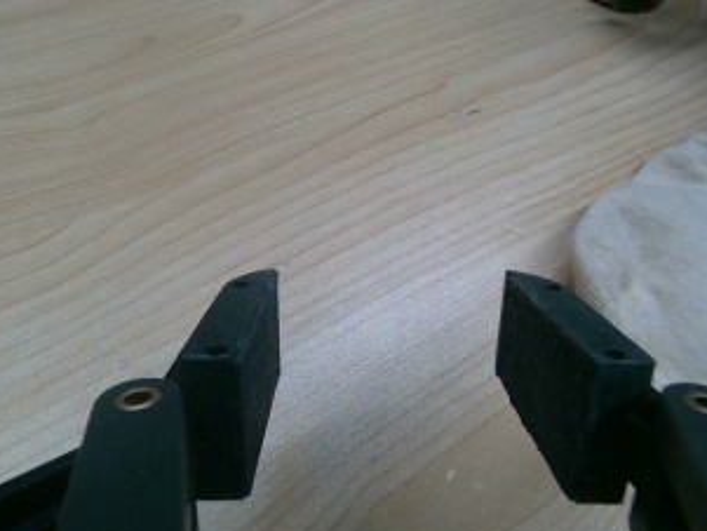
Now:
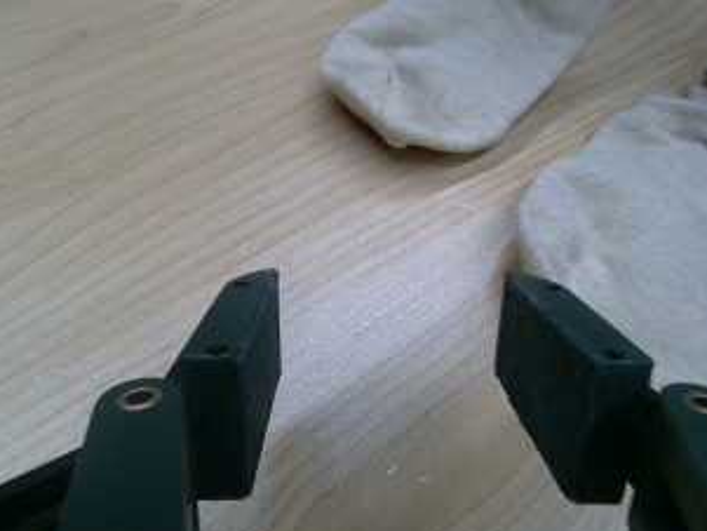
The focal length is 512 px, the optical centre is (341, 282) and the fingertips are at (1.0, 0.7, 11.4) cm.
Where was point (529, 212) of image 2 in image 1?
[585, 240]
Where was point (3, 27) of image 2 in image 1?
[75, 29]
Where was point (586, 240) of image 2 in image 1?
[634, 270]
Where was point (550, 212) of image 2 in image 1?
[604, 241]
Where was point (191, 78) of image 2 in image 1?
[254, 89]
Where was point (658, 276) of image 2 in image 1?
out of view
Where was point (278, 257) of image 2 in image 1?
[340, 266]
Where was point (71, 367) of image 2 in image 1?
[146, 358]
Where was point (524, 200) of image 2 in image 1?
[580, 229]
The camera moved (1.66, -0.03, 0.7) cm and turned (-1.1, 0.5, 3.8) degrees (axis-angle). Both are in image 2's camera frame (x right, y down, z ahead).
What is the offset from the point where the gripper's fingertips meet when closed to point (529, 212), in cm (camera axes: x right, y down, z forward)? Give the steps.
In image 1: (585, 240)
Lens distortion: small
Corrected for the turn = (585, 240) rotated by (1.1, -0.5, -3.8) degrees = (576, 214)
Shift in x = 576 - 529 = 47 px
Pixels from centre = 576 - 341 = 235 px
Depth = (focal length * move right - pixels from centre * move ahead) / shift = (512 * 1.66 - 235 * 0.7) / 47 = (849.92 - 164.5) / 47 = 685.42 / 47 = 14.6 cm
Right of the camera = (x - centre x) * depth / focal length = (529 - 341) * 14.6 / 512 = 5.4 cm
Down from the camera = (y - centre y) * depth / focal length = (212 - 282) * 14.6 / 512 = -2.0 cm
From the fingertips = (right, down, depth) - fingertips = (5.4, -2.0, 14.6) - (1.0, 0.7, 11.4) = (4.4, -2.7, 3.2) cm
Is that point where the fingertips would close? no
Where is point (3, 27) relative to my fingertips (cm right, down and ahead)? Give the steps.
In image 1: (75, 29)
Lens distortion: small
Corrected for the turn = (75, 29) rotated by (1.1, -0.5, -3.8) degrees = (50, 34)
Shift in x = 50 - 3 = 47 px
Pixels from centre = 50 - 341 = -291 px
Depth = (focal length * move right - pixels from centre * move ahead) / shift = (512 * 1.66 - (-291) * 0.7) / 47 = (849.92 - (-203.7)) / 47 = 1053.62 / 47 = 22.4 cm
Right of the camera ~ -15.0 cm
Down from the camera ~ -11.4 cm
From the fingertips = (right, down, depth) - fingertips = (-15.0, -11.4, 22.4) - (1.0, 0.7, 11.4) = (-16.0, -12.1, 11.0) cm
Is that point where the fingertips would close? no
